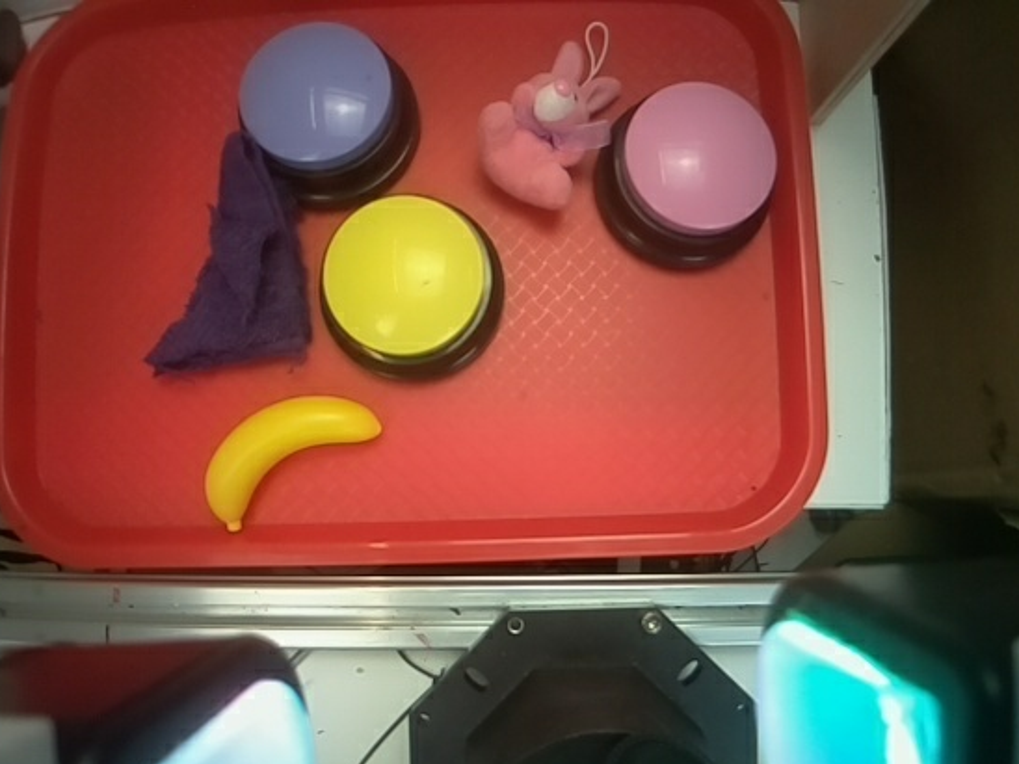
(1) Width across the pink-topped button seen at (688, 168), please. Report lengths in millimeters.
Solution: 72 mm
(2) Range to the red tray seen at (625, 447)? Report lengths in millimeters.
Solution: 301 mm
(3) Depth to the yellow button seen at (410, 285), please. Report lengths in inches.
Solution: 10.4 in
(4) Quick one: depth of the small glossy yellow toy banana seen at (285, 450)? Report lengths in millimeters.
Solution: 280 mm
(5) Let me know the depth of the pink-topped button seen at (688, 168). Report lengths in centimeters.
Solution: 27.3 cm
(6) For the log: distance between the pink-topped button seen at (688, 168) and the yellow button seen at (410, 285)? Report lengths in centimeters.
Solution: 13.6 cm
